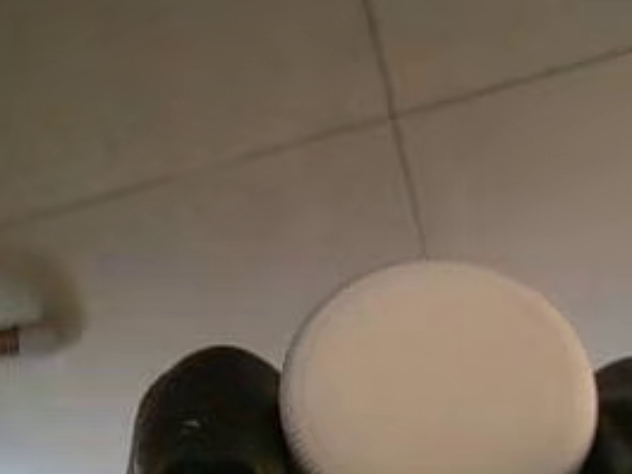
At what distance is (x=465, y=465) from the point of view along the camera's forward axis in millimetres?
78

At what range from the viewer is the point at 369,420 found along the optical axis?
8.2 cm

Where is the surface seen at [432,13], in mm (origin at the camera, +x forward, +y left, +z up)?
(647, -75, 143)

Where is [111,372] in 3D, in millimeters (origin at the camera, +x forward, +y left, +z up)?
(735, 155, -103)

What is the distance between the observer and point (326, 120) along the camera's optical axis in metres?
0.667

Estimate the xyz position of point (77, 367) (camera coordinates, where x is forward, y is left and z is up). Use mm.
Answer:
(747, 183, -101)

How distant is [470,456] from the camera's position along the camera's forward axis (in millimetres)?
79

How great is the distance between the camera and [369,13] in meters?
0.660

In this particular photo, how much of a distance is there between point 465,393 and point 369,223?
0.574m

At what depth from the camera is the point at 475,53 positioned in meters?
0.638

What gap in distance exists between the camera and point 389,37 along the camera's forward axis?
0.655m

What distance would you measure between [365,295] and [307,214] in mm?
580

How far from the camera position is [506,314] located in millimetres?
86

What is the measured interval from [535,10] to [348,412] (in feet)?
1.917

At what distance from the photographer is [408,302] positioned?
8.8 cm
